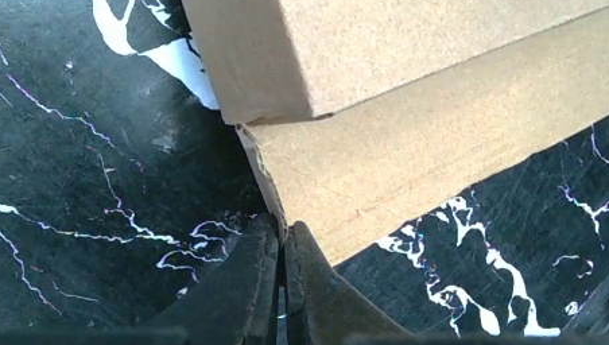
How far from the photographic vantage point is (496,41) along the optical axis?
0.377 ft

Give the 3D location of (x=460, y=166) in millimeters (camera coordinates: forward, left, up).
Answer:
(189, -50, 2)

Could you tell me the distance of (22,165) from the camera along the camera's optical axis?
0.149 m

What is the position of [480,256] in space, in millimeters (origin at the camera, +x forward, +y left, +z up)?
(217, -65, -31)

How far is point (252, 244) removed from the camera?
120 millimetres

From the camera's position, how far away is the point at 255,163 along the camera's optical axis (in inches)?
6.22

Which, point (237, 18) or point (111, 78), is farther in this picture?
point (111, 78)

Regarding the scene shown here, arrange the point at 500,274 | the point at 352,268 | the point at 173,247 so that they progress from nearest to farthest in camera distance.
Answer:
the point at 173,247 < the point at 352,268 < the point at 500,274

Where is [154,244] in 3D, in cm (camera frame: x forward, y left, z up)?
(16.7, 4.3, -2.1)

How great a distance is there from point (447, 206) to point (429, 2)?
0.111 metres

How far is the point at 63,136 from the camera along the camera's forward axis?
0.151 m

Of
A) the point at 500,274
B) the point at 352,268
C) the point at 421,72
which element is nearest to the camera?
the point at 421,72

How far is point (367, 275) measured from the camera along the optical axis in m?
0.199

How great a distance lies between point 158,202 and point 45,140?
35mm

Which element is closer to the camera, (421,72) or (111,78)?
(421,72)

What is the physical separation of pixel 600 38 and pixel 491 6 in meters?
0.121

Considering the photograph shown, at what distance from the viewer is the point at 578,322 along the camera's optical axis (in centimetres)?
24.7

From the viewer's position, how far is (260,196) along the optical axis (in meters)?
0.177

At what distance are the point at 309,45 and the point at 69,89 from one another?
3.12 inches

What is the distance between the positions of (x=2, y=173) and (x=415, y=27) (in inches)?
4.31

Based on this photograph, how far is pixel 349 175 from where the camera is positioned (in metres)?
0.169

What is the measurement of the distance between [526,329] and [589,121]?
8.5 centimetres

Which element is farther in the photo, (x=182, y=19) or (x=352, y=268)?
(x=352, y=268)
